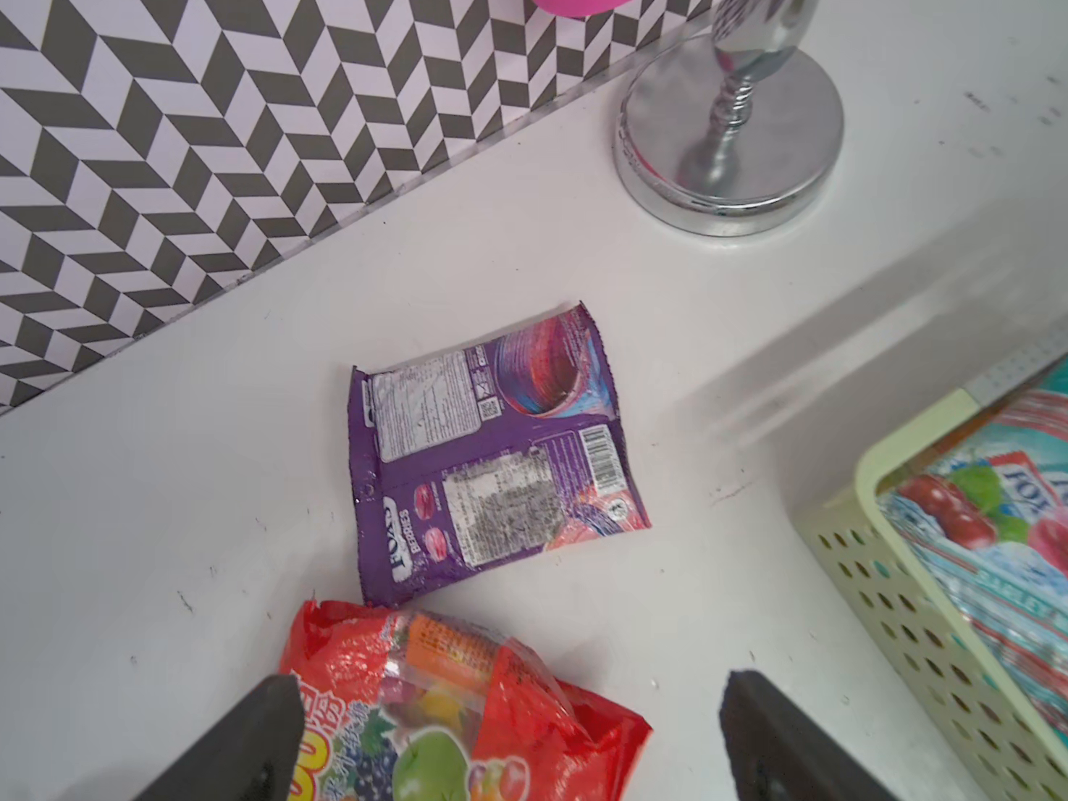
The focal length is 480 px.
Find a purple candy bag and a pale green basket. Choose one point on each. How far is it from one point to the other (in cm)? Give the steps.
Purple candy bag: pixel (486, 437), depth ≈ 28.4 cm
Pale green basket: pixel (1008, 747), depth ≈ 18.6 cm
Offset across the image ≈ 22.7 cm
Depth offset = 28.4 − 18.6 = 9.8 cm
Distance = √(offset across the image² + depth offset²) = √(22.7² + 9.8²) = 24.7 cm
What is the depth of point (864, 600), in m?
0.235
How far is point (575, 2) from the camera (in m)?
0.229
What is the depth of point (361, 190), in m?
0.360
